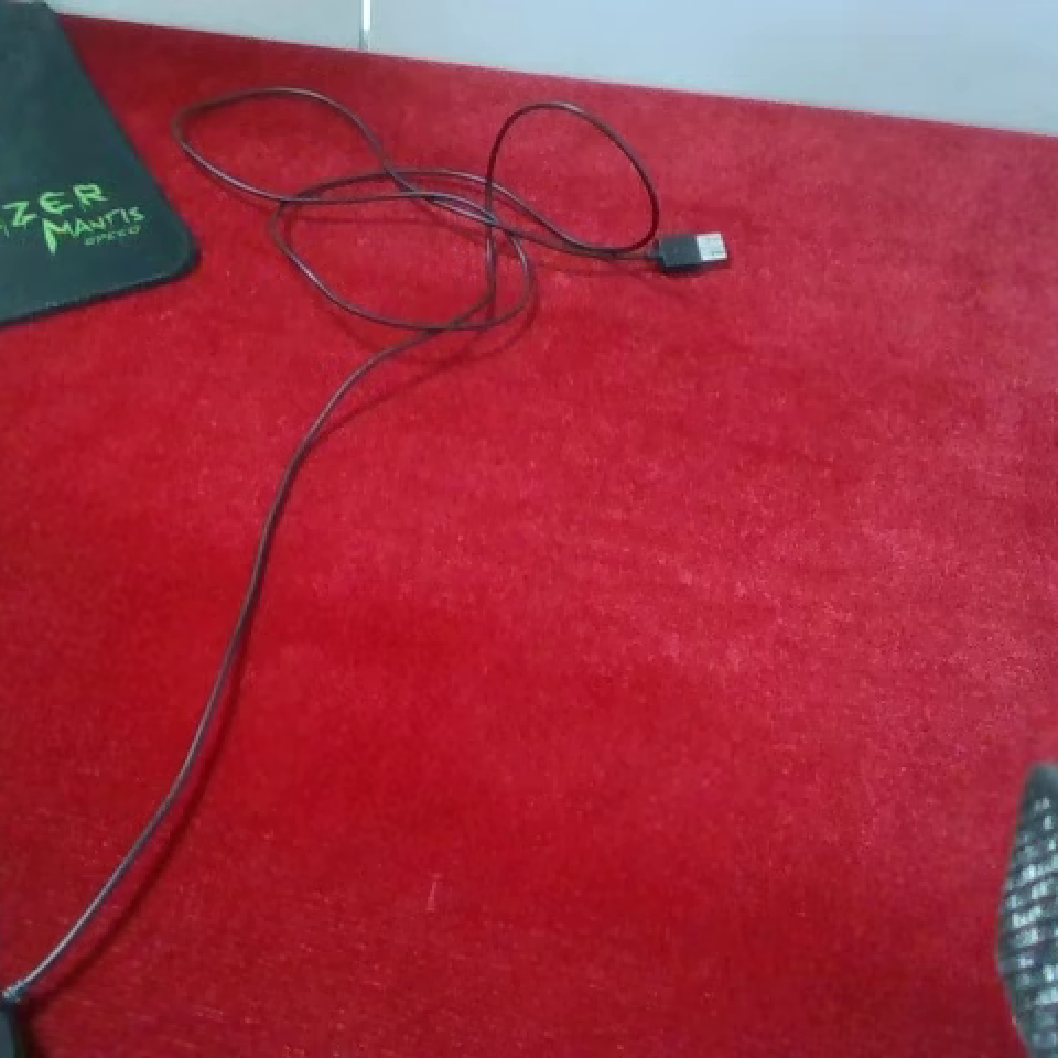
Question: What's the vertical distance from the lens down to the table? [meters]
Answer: 0.363

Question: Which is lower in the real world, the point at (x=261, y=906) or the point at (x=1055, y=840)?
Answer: point at (x=261, y=906)

